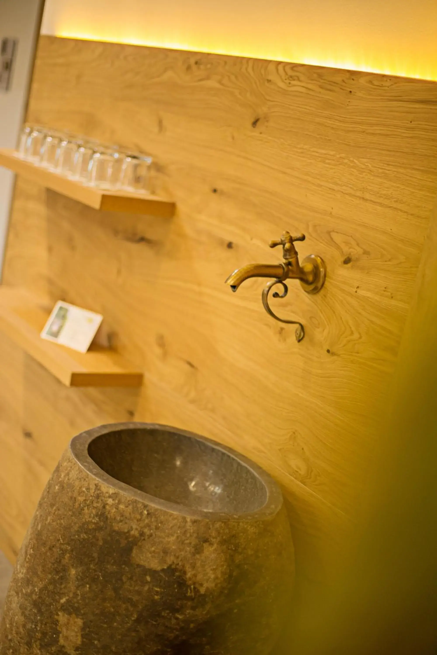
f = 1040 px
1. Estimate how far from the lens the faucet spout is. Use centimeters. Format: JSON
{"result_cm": 180}
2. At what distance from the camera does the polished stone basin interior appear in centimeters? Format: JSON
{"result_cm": 207}
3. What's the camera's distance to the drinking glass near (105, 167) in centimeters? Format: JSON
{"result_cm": 228}
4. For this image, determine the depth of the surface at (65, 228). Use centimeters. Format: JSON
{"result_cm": 261}
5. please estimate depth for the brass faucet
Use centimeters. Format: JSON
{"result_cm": 184}
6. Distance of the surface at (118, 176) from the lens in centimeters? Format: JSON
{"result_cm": 229}
